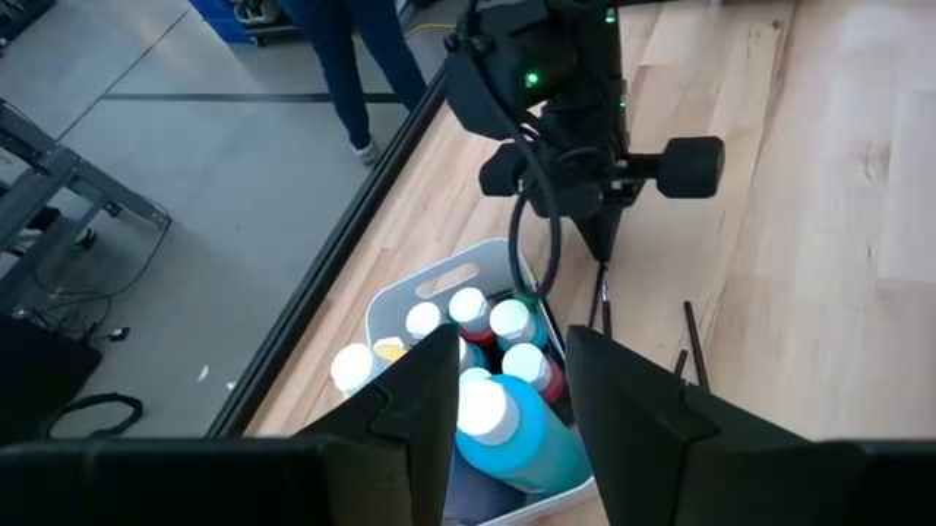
From the fingertips, the distance to the tilted blue bottle located at (511,430) comes to 129 millimetres.
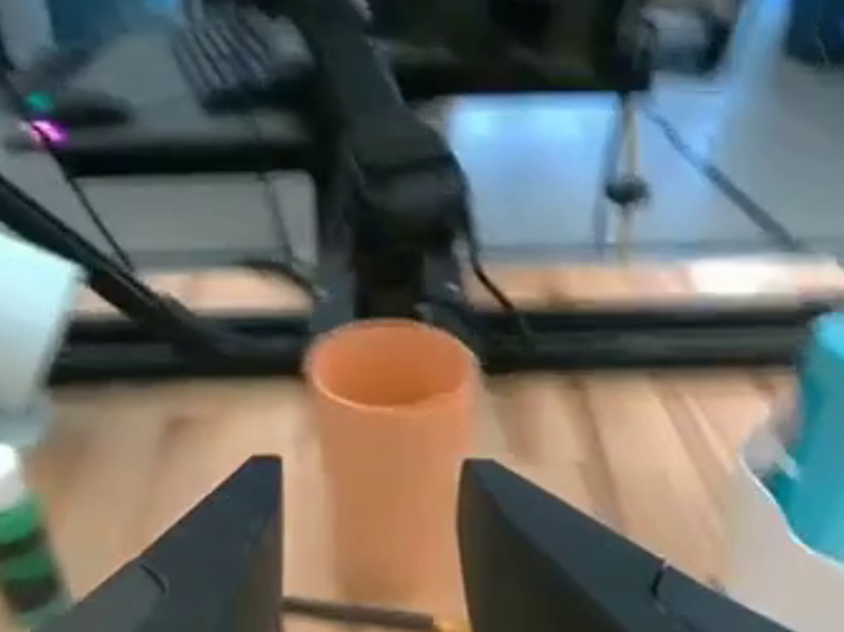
From the fingertips, the distance to the cup located at (389,457) comes to 258 millimetres.
